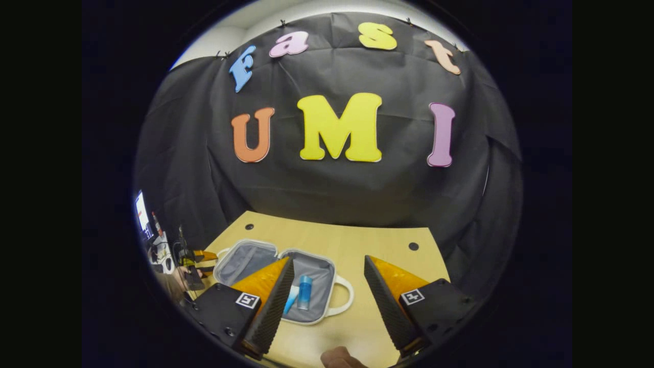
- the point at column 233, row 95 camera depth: 0.682 metres
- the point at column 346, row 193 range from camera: 0.754 metres
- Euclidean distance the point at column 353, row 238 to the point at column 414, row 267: 0.298 metres
